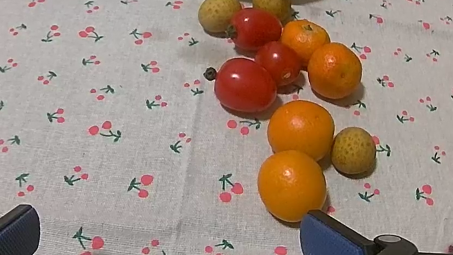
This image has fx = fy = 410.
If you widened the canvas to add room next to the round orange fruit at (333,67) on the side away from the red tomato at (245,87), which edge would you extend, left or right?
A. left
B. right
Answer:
B. right
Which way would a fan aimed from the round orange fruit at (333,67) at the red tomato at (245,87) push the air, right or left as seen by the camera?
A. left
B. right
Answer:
A. left
